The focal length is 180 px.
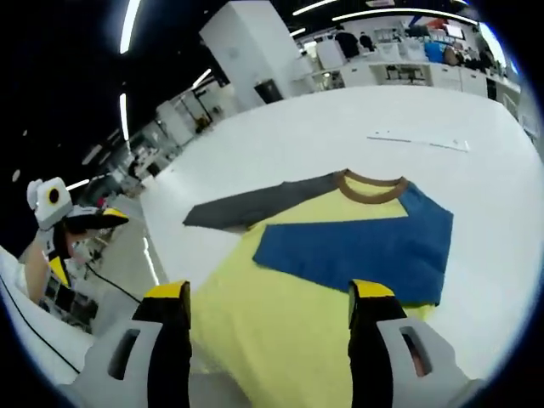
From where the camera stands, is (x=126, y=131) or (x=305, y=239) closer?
(x=305, y=239)

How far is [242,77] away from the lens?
2.548m

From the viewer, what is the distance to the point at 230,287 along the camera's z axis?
28.1 centimetres

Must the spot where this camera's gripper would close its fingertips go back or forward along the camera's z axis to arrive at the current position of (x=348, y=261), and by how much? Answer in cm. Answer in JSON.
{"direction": "forward", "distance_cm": 9.5}

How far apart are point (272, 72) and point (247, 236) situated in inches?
108.69

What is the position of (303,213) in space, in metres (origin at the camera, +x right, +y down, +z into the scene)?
(0.064, 0.017, 0.325)

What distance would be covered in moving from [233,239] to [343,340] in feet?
0.932

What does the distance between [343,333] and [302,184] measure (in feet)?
0.973

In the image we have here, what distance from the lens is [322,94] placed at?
0.866 metres

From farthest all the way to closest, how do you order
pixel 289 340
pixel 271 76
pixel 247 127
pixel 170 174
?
pixel 271 76 → pixel 170 174 → pixel 247 127 → pixel 289 340

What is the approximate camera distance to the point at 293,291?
23.0 centimetres

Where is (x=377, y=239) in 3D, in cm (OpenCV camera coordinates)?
(15.5, 5.0, 22.0)

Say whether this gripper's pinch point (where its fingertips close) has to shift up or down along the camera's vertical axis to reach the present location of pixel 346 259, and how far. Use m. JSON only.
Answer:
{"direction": "down", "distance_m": 0.021}

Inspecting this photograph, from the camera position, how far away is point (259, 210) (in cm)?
39.0

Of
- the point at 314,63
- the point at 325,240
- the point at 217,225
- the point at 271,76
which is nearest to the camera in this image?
the point at 325,240

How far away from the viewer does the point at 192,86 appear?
4235 mm

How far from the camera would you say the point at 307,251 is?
10.52 inches

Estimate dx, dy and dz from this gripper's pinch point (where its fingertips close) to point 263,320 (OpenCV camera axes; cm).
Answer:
(-1.8, 10.8, 8.8)

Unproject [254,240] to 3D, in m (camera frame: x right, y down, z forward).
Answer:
(-0.027, 0.067, 0.335)

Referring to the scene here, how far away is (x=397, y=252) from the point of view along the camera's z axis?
0.189 meters

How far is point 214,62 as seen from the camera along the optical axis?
2.538 meters

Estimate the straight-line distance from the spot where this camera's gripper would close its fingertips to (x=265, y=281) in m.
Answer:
0.151

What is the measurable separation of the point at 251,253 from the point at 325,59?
2.486 meters

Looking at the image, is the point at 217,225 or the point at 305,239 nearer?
the point at 305,239

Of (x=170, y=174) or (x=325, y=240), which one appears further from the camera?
(x=170, y=174)

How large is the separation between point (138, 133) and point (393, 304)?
20.167 ft

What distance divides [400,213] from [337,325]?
187 mm
